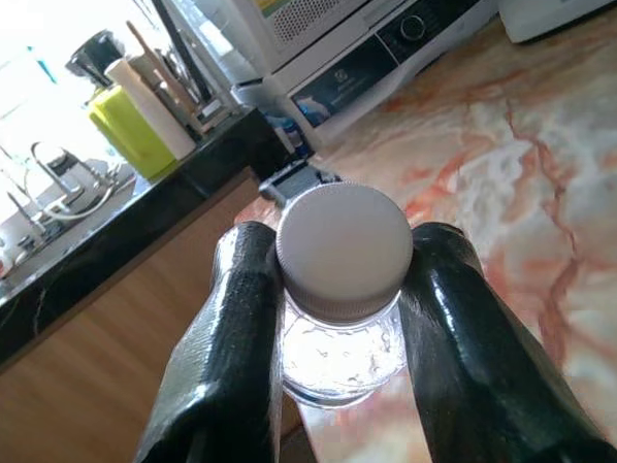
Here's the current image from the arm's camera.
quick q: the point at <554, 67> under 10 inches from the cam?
No

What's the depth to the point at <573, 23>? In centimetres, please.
56.6 centimetres

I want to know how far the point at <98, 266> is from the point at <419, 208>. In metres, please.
0.761 metres

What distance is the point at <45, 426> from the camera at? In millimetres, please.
1006 millimetres

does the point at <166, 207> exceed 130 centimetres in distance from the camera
No

